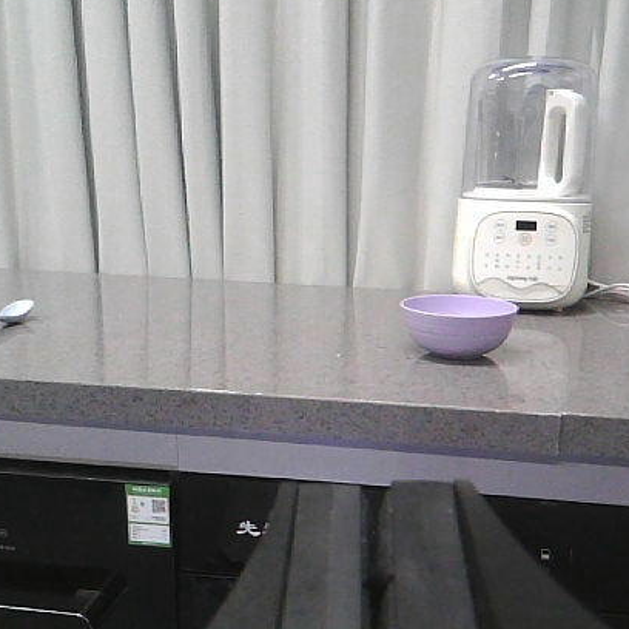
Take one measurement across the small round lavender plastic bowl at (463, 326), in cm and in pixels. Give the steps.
Real span ~ 11.5 cm
Edges: (407, 326), (512, 326)
Apparent span = 512 - 407 = 105 px
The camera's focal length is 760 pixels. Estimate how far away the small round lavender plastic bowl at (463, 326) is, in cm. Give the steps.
Distance = focal length * real span / apparent span = 760 * 11.5 / 105 = 83.2 cm
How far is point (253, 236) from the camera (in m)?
1.343
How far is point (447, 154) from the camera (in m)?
1.263
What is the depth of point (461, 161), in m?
1.256
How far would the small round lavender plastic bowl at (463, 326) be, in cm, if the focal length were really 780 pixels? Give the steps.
Distance = focal length * real span / apparent span = 780 * 11.5 / 105 = 85.4 cm
